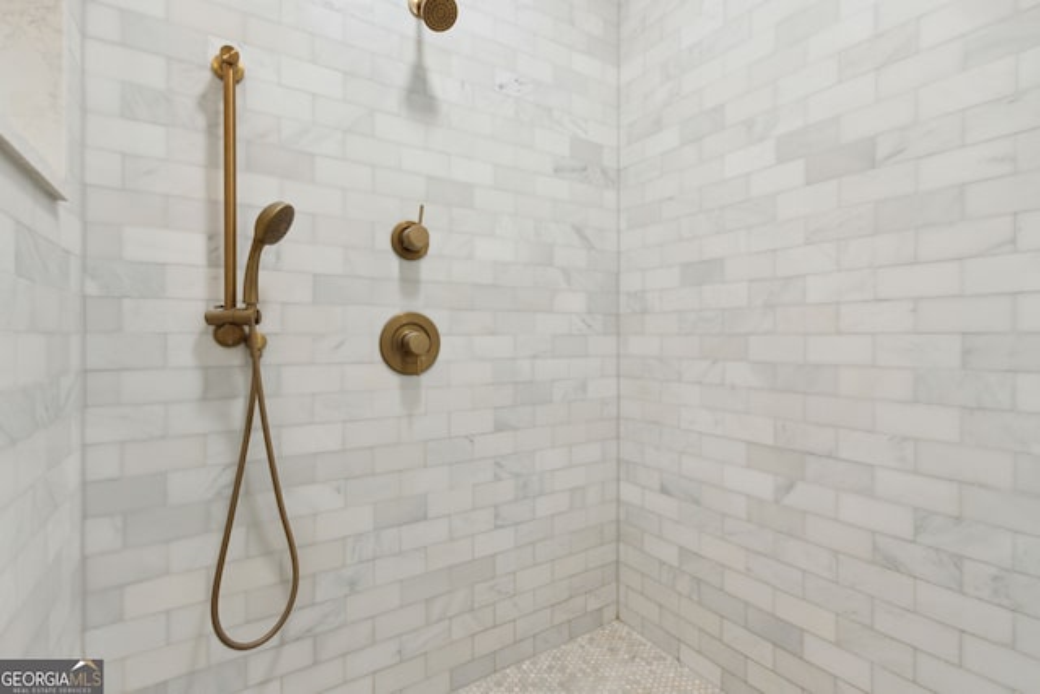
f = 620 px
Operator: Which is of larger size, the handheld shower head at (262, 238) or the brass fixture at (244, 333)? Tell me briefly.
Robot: The brass fixture, by longest dimension.
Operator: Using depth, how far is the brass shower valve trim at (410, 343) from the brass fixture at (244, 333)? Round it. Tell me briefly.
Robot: approx 0.4 m
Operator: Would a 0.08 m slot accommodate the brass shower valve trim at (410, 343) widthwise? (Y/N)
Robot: N
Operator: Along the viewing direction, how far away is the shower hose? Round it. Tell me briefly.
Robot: 1.3 m, roughly.
